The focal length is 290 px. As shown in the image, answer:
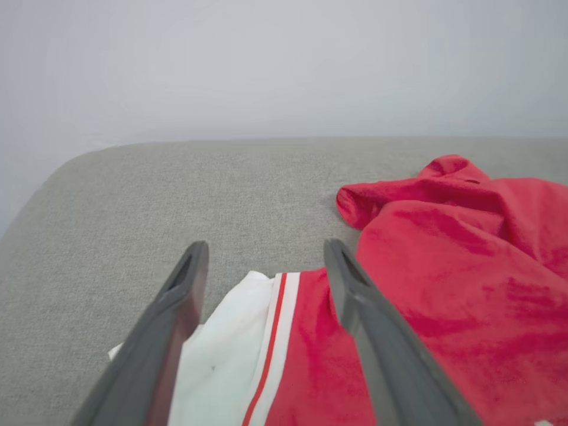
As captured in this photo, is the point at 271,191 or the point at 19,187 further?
the point at 19,187

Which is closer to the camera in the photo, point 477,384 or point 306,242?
point 477,384

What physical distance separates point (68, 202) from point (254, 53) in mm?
338

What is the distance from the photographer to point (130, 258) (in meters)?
0.258

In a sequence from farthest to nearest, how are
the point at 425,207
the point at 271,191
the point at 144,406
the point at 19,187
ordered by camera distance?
the point at 19,187
the point at 271,191
the point at 425,207
the point at 144,406

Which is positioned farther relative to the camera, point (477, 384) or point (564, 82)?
point (564, 82)

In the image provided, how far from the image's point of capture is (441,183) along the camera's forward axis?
0.822 ft

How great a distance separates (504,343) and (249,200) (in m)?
0.234

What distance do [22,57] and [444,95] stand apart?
708 millimetres

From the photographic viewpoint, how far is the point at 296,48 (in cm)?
44.5

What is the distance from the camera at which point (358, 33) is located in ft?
1.439

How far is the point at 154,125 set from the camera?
50.9 centimetres

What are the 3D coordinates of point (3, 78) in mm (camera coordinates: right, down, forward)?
(-461, -221, 424)

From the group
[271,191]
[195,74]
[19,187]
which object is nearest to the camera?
[271,191]

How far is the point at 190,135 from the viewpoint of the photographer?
1.735 feet

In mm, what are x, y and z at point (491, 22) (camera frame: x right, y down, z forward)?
(326, -298, 445)

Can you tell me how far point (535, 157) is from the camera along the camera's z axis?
341 mm

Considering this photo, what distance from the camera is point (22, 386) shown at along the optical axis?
187mm

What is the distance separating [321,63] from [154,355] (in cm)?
49.5

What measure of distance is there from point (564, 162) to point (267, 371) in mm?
397

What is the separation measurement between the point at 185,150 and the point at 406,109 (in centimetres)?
40.4

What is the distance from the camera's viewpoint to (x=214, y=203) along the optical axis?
30.4 centimetres

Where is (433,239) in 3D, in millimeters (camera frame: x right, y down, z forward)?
(115, 20, 230)
